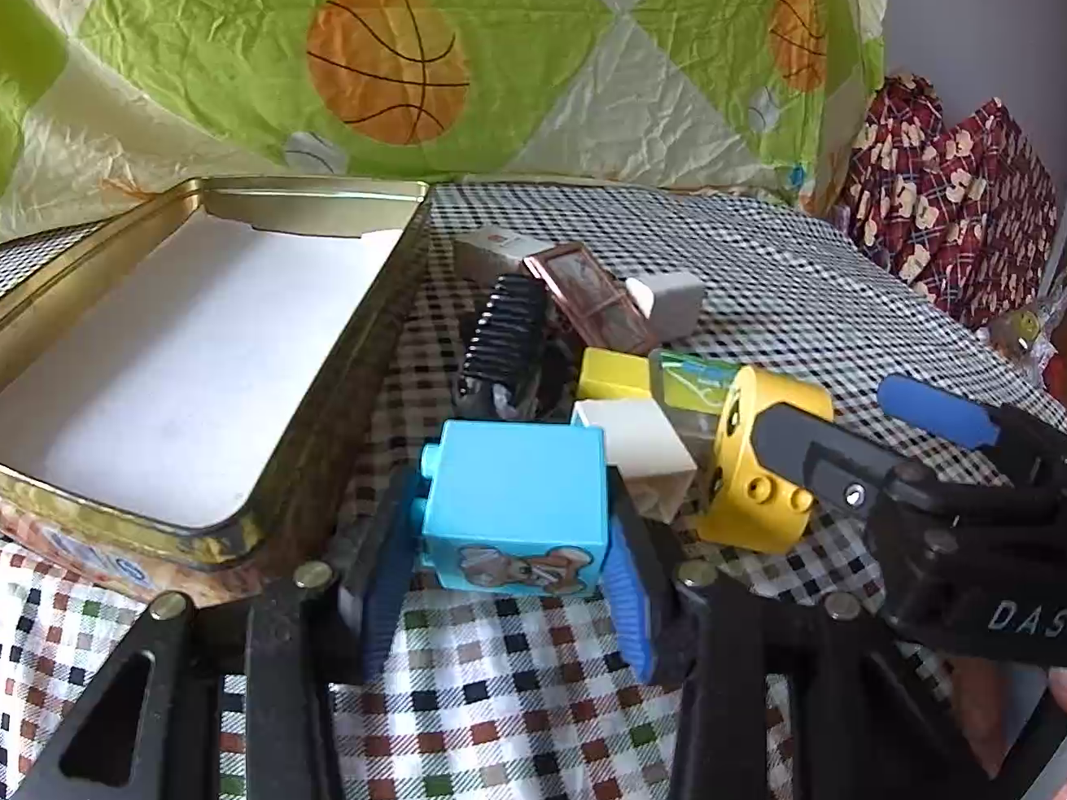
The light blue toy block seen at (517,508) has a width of 3.8 centimetres.
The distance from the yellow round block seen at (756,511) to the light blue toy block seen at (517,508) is 8.6 centimetres.
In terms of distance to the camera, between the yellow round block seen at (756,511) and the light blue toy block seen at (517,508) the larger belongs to the yellow round block.
